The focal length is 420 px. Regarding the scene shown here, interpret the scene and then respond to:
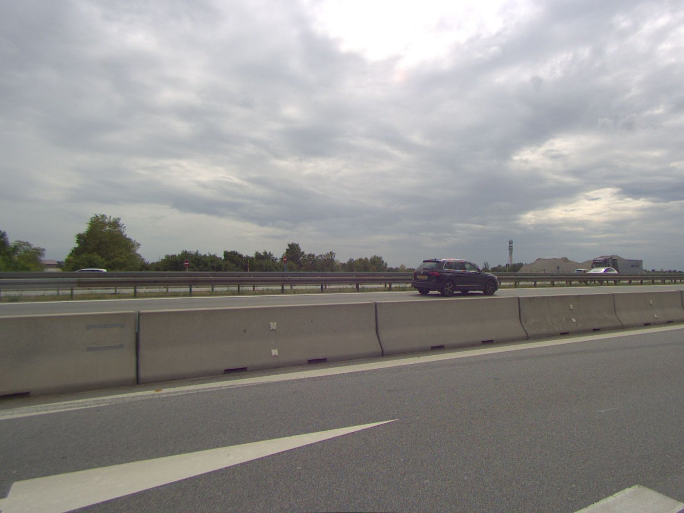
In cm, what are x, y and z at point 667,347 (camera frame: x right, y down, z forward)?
(582, 156, 734)

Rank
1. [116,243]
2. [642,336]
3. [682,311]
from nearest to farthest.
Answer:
[642,336] < [682,311] < [116,243]

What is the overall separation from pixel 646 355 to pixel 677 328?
12.7 feet

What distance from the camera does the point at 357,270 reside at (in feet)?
69.3

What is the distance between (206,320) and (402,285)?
1258 cm

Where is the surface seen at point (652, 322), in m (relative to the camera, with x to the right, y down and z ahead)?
(7.83, 1.60, 10.41)

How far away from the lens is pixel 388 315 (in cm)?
705

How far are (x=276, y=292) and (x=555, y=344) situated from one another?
1217 centimetres

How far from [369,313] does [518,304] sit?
3611 millimetres

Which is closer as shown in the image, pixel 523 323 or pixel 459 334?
pixel 459 334

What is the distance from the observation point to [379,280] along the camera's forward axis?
1762 cm

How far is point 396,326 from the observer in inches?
281

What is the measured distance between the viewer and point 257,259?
225ft

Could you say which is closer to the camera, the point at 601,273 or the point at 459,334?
the point at 459,334

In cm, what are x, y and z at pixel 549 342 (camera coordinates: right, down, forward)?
(389, 155, 778)

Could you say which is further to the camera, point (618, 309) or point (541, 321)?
point (618, 309)

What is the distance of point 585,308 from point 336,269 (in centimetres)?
1500

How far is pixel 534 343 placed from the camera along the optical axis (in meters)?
7.57

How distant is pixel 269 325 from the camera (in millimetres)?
6008

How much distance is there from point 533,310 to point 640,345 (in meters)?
1.95

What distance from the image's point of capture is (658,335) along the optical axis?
8.59 meters

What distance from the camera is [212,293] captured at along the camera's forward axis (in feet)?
54.0

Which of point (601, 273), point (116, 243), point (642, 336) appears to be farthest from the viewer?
point (116, 243)
